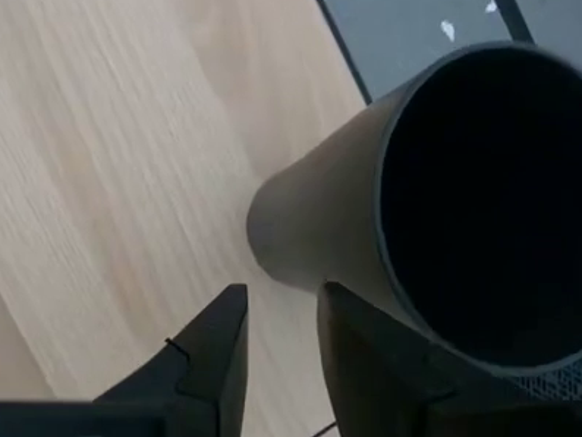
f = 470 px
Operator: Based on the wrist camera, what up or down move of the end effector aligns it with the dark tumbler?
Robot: The up/down move of the end effector in its own frame that lines it up with the dark tumbler is 0.029 m up.
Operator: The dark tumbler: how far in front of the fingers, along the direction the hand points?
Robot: Ignoring sideways offset, the dark tumbler is ahead of the fingertips along the gripper's pointing direction by 0.034 m.
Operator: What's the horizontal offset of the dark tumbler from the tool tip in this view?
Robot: The lateral offset of the dark tumbler from the gripper fingertips is 0.069 m right.
